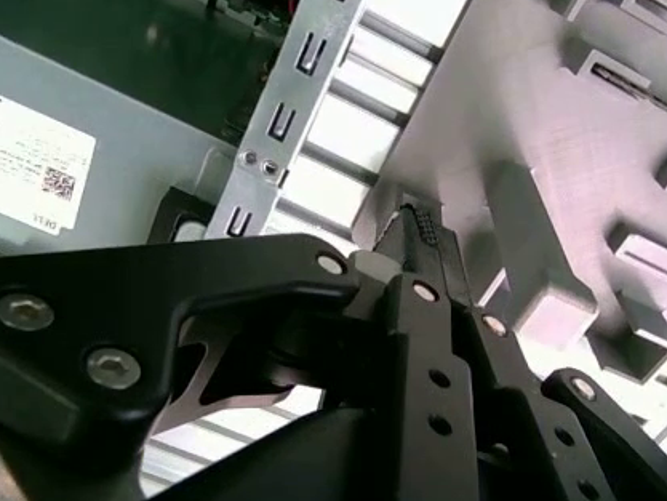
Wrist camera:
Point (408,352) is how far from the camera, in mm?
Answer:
99 millimeters
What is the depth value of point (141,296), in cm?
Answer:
9 centimeters
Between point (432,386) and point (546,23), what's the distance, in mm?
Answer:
284 millimeters
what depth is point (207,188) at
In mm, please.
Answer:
217 millimeters
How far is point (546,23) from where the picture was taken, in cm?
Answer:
32 centimeters
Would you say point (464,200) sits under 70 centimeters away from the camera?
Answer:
Yes
